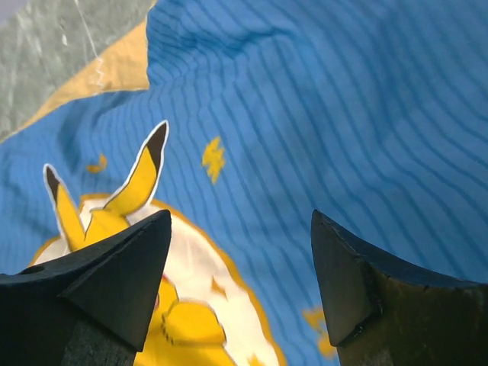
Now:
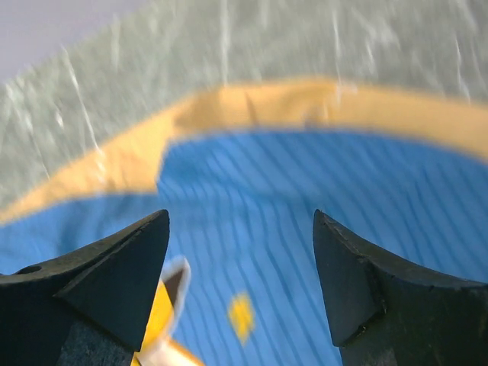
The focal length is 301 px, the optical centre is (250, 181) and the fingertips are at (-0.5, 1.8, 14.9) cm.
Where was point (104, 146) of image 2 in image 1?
[103, 53]
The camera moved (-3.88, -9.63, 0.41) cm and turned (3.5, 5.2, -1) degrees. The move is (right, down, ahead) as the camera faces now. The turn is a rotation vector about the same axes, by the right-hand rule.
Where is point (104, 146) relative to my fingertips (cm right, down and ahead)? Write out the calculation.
In image 1: (103, 53)
Lens distortion: small
Without the rotation = (103, 53) rotated by (-3.5, -5.2, 1) degrees = (74, 66)
Shift in y = 66 - 146 = -80 px
Pixels from centre = 66 - 181 = -115 px
Depth = (focal length * move down - pixels from centre * move ahead) / shift = (301 * (-9.63) - (-115) * 0.41) / (-80) = (-2898.63 - (-47.15)) / (-80) = -2851.48 / (-80) = 35.6 cm
Right of the camera = (x - centre x) * depth / focal length = (104 - 250) * 35.6 / 301 = -17.3 cm
Down from the camera = (y - centre y) * depth / focal length = (146 - 181) * 35.6 / 301 = -4.1 cm
From the fingertips = (right, down, depth) - fingertips = (-17.3, -4.1, 35.6) - (-0.5, 1.8, 14.9) = (-16.8, -5.9, 20.7) cm
Would the fingertips close on that exact spot? no
